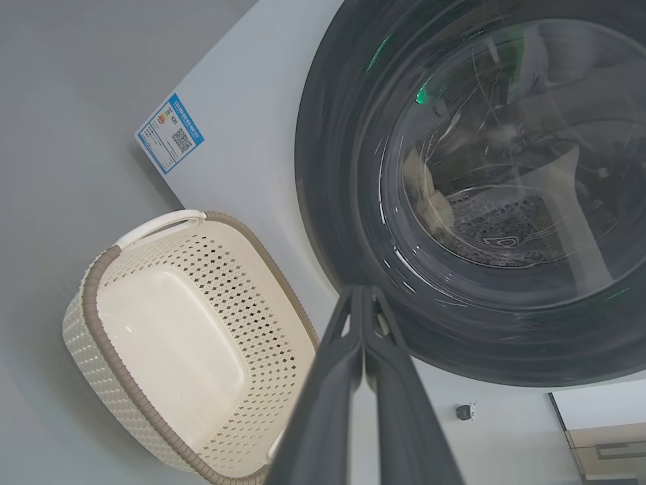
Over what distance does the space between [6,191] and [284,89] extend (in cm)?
30.5

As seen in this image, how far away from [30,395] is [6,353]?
0.149ft

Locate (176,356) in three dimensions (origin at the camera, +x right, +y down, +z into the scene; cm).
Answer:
(-18.6, 14.5, 43.9)

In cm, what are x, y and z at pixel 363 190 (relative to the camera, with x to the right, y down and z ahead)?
(4.3, -5.4, 34.6)

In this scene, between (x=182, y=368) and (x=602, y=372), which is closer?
(x=602, y=372)

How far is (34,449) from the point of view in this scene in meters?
0.317

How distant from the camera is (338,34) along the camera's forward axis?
0.262 m

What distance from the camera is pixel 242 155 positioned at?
39.1cm

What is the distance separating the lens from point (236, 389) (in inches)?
17.98

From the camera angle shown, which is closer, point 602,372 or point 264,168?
point 602,372

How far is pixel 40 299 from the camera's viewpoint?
1.152ft

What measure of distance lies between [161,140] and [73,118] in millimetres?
114

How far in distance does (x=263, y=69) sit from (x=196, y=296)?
31.5 cm

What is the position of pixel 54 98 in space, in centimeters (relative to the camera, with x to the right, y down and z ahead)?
(-32.8, -17.6, 41.3)

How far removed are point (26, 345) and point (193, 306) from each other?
0.179 meters

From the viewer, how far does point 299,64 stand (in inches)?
12.16

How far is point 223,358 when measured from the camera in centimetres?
48.2

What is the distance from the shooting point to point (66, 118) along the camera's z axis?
1.372ft

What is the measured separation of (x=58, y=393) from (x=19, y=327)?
0.074 m

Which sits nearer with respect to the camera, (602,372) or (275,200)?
(602,372)

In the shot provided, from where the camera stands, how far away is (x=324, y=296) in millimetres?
480
